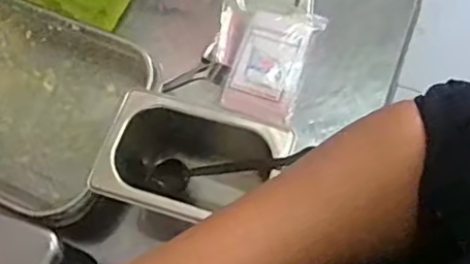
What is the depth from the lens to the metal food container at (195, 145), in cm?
62.8
